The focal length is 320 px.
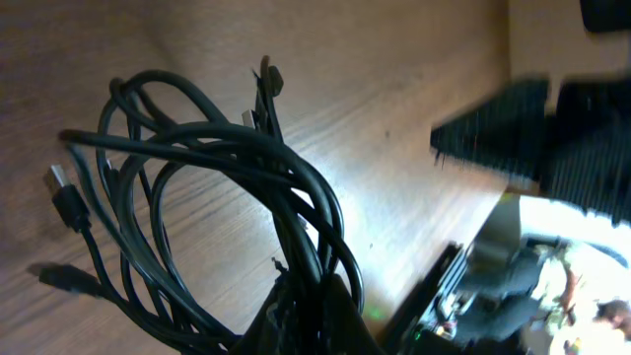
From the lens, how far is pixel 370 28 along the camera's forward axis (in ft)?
1.191

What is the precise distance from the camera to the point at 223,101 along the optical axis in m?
0.254

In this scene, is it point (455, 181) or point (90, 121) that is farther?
point (455, 181)

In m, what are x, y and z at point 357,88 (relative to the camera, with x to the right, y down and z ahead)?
(0.046, -0.100, 0.359)

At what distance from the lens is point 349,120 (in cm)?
35.6

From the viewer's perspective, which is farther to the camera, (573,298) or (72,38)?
(573,298)

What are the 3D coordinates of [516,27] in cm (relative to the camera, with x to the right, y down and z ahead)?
(41.6, -31.4, 66.0)

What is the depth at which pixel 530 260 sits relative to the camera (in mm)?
2373

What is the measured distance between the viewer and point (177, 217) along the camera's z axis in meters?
0.240

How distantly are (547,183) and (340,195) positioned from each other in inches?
10.02

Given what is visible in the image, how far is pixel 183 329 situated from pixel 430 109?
0.438 meters

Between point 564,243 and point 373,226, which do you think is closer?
point 373,226

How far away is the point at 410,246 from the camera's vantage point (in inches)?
19.03

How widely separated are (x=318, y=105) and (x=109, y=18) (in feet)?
0.604

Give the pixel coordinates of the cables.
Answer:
[202, 157]

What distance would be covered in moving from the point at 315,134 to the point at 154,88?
15.5 centimetres

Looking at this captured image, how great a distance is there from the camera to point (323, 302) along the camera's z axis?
7.6 centimetres

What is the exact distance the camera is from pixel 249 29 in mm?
262
